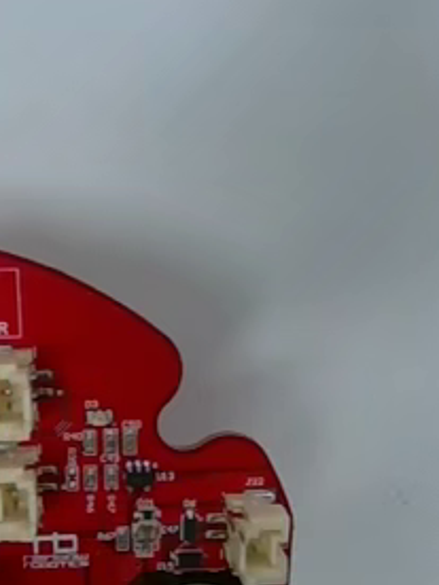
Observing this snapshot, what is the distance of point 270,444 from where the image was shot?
0.399 feet

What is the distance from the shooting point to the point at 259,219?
0.12m

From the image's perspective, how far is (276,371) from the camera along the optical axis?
12.0cm

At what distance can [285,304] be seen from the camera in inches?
4.67

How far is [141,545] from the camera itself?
92mm

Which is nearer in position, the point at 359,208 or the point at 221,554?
the point at 221,554

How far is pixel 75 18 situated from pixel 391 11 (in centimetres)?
4.1

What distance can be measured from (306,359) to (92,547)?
4.4cm

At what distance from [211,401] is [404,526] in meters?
0.04

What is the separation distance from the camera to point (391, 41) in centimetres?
11.7

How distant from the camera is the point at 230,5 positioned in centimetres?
11.0

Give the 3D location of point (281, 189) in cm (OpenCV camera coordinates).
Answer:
(0.8, -1.3, 11.6)

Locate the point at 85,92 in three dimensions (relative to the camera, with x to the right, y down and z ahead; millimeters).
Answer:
(-17, -24, 106)

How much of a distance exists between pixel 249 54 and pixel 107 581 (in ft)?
0.22

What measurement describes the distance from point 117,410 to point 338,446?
46mm

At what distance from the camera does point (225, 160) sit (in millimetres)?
113

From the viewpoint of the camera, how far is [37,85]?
10.4cm

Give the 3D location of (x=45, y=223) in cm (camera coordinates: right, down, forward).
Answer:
(-2.2, -0.9, 10.7)

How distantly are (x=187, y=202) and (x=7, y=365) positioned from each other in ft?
0.13

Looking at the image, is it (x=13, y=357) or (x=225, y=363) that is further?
(x=225, y=363)
